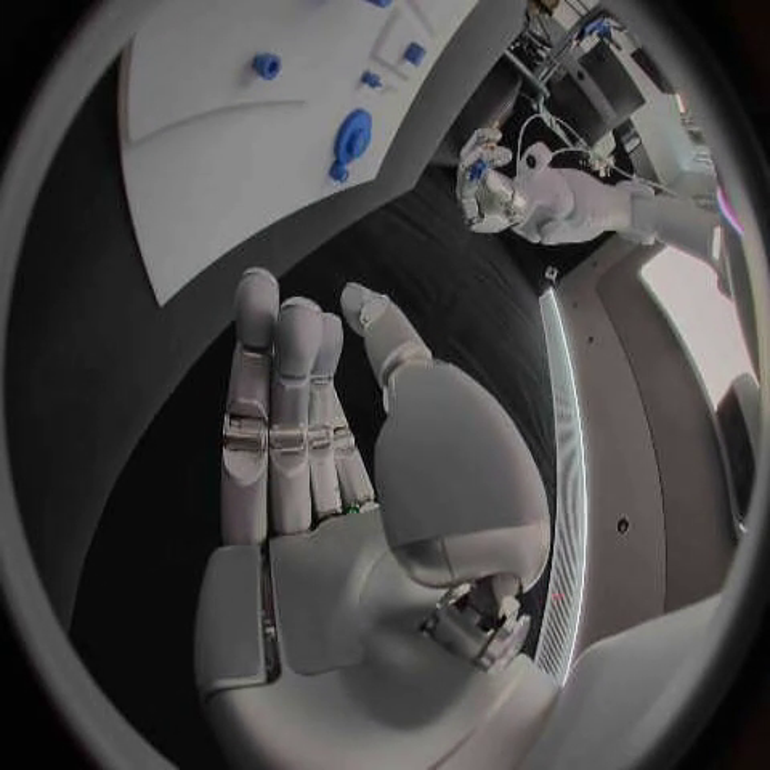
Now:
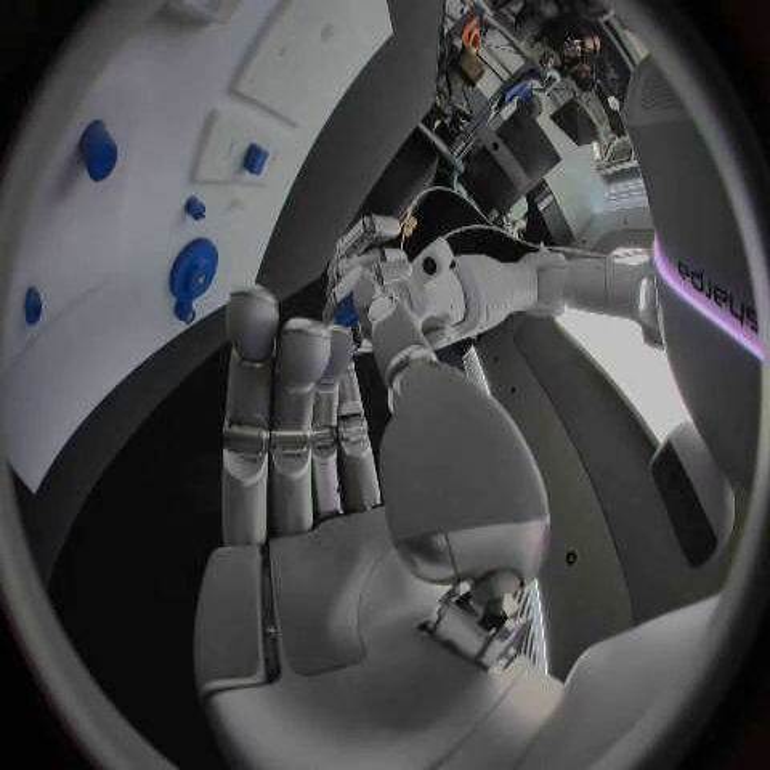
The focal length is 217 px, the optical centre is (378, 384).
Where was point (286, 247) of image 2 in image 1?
[403, 145]
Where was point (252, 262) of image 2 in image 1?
[382, 149]
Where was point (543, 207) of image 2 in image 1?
[629, 149]
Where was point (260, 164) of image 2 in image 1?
[420, 58]
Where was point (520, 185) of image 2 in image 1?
[607, 119]
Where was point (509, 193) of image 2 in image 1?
[596, 125]
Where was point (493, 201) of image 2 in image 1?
[581, 130]
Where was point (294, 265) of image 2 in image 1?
[403, 166]
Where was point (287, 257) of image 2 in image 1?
[401, 155]
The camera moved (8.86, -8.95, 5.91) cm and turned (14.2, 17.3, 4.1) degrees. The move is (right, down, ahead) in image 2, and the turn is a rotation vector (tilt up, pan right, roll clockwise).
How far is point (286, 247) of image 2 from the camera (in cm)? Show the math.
Match in image 1: (403, 145)
Lens distortion: too large to triangulate
Estimated depth: about 37.3 cm
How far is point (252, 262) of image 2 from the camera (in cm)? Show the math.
Match in image 1: (382, 149)
Lens distortion: too large to triangulate
Estimated depth: about 29.0 cm
